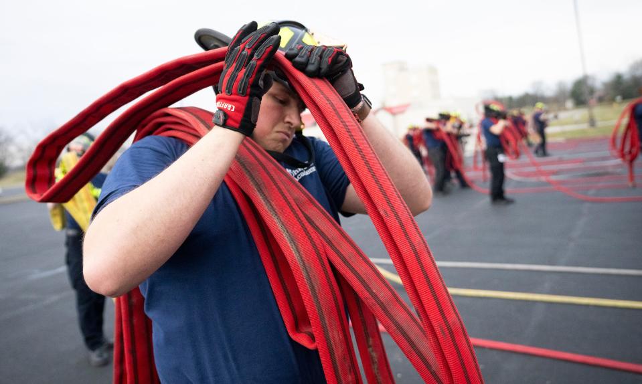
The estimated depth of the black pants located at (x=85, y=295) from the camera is 353 centimetres.
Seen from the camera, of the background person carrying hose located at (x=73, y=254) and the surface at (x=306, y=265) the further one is the background person carrying hose located at (x=73, y=254).
